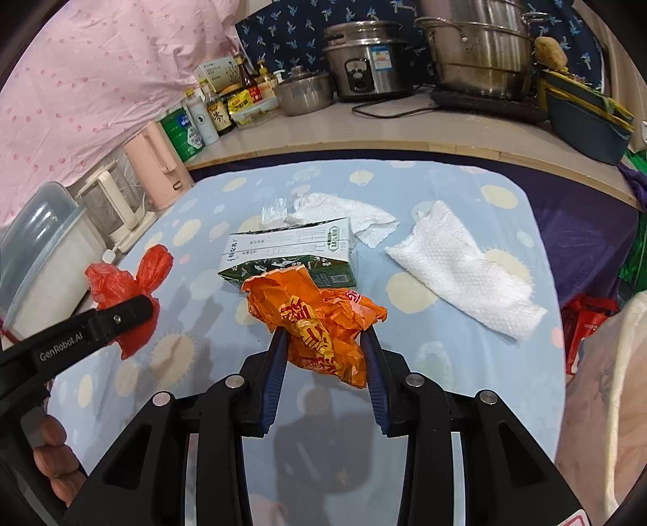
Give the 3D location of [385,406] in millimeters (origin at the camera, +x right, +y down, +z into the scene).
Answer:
(19, 42, 68)

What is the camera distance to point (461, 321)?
6.75 inches

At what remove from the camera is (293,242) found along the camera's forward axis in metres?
0.204

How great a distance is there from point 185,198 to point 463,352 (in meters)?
0.567

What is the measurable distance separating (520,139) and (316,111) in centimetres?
54.9

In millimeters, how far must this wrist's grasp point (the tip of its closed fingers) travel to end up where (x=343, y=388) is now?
57

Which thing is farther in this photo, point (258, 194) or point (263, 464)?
point (258, 194)

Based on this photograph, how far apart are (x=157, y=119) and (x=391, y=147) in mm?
841

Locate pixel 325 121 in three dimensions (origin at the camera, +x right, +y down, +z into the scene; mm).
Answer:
(1, -351, 511)

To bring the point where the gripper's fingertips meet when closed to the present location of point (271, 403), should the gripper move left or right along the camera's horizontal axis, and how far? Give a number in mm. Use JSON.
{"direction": "left", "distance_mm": 20}

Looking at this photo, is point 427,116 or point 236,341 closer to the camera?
point 236,341

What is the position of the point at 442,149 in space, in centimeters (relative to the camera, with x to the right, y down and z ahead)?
(17.7, -18.4, 31.7)

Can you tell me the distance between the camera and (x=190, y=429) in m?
0.061

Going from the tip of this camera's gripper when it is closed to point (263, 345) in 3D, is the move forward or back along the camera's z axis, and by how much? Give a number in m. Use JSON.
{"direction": "forward", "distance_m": 0.072}

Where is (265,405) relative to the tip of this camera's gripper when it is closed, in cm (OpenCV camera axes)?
(-2.0, 0.6, -5.9)

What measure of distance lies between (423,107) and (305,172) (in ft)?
1.160

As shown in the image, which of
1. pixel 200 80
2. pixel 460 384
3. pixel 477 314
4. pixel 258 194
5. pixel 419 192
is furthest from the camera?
pixel 200 80

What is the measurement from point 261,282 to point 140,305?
9.5cm

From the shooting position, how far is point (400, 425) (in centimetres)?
6.1

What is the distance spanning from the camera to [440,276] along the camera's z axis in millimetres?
197

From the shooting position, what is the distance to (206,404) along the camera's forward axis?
0.206 ft

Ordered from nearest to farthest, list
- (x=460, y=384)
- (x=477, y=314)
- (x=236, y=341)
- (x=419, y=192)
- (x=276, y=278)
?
(x=276, y=278), (x=460, y=384), (x=477, y=314), (x=236, y=341), (x=419, y=192)

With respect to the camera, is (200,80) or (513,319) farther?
(200,80)

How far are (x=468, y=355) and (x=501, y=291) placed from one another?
0.056 m

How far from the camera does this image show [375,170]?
337 millimetres

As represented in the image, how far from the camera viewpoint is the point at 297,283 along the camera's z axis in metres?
0.114

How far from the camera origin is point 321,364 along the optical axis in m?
0.103
